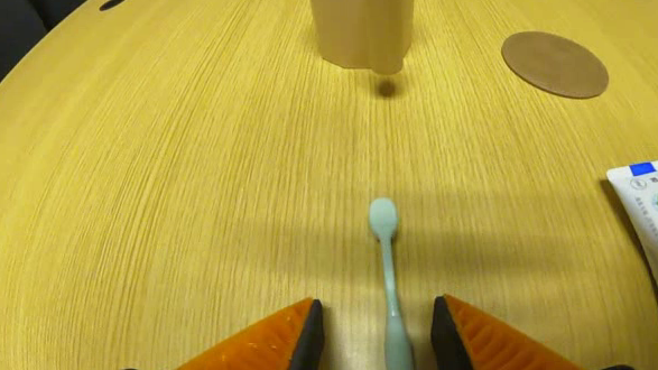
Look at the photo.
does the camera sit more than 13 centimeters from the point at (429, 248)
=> yep
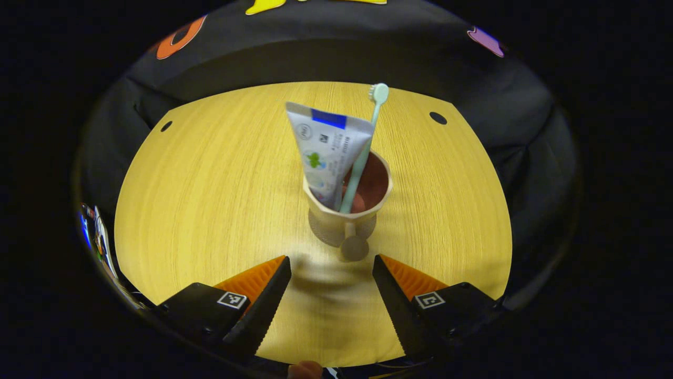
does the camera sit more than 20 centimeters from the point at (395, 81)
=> yep
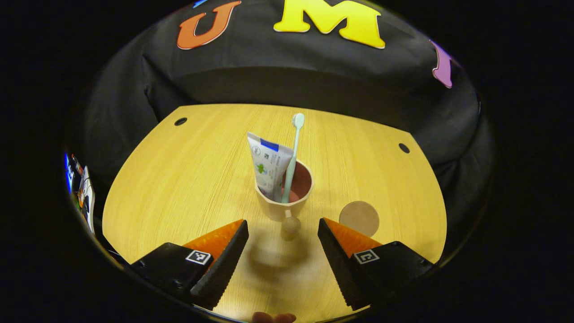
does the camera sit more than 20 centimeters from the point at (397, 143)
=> yep
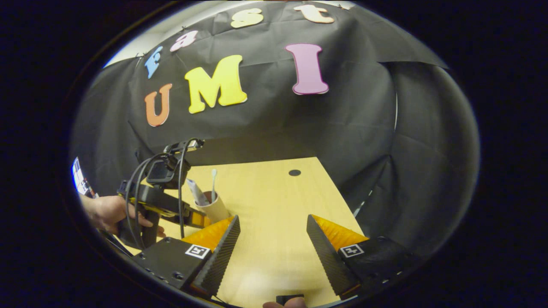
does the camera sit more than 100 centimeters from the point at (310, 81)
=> nope
